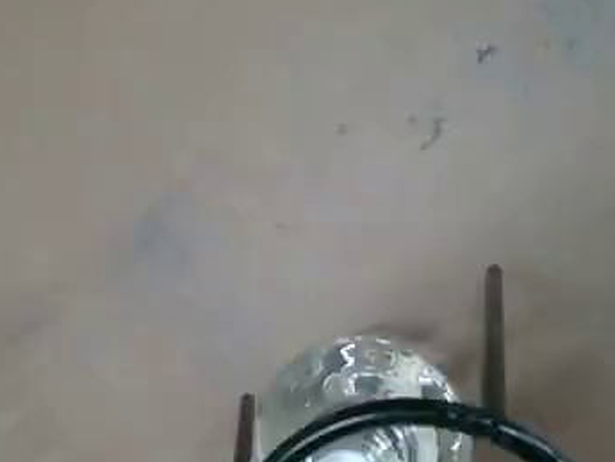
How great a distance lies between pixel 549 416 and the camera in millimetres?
272

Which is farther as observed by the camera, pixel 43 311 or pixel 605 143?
pixel 43 311

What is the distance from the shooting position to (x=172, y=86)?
30.2cm

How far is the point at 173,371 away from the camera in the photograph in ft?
0.977

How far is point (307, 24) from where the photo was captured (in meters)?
0.294

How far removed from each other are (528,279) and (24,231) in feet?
0.724

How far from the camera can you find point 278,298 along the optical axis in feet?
0.955

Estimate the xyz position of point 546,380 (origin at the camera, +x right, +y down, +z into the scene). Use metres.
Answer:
(0.095, 0.060, 0.272)

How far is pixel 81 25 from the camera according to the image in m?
0.311

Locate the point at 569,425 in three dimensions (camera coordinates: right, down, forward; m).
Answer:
(0.104, 0.077, 0.270)

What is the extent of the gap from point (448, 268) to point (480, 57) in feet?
0.273

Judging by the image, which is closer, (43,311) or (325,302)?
(325,302)

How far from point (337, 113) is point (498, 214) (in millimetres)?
76

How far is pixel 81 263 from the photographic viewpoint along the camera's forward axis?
0.307 meters

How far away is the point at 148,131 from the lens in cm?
30.4

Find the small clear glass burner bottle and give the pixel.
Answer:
(371, 391)

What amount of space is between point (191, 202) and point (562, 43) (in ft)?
0.526
